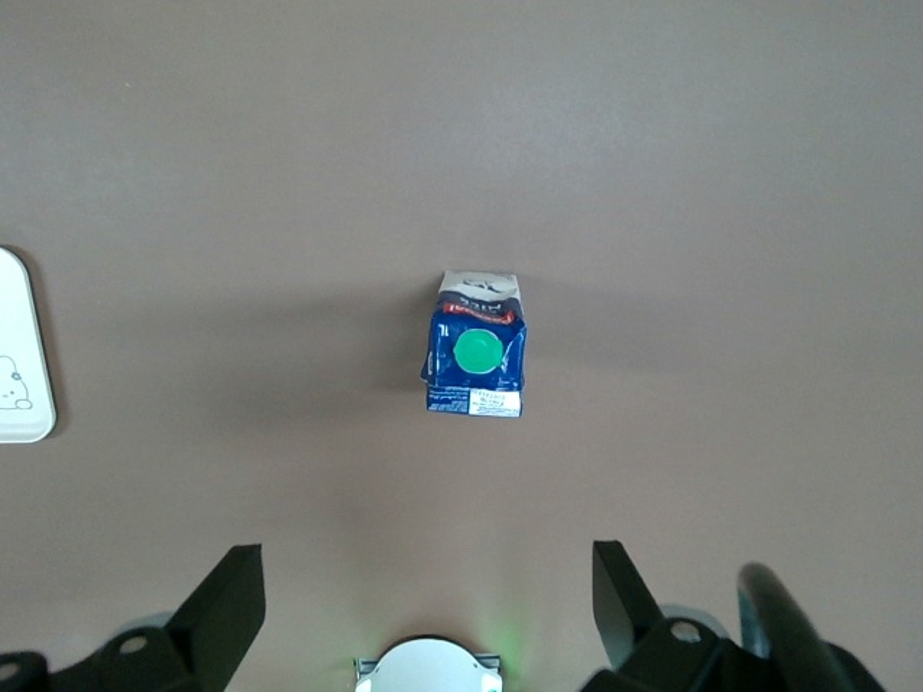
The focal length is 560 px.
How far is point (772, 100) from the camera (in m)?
0.54
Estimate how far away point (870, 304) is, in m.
0.60
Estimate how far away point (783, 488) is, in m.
0.65
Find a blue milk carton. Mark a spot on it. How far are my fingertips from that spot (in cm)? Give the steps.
Where the fingertips would meet: pixel (427, 551), depth ≈ 16.4 cm
Blue milk carton: pixel (472, 368), depth ≈ 40.0 cm
Ahead = object depth − fingertip depth = 40.0 − 16.4 = 23.6 cm
Right of the fingertips ≈ 1.6 cm
Down from the fingertips ≈ -4.5 cm
Distance = √(ahead² + right² + down²) = √(23.6² + 1.6² + (-4.5)²) = 24.1 cm
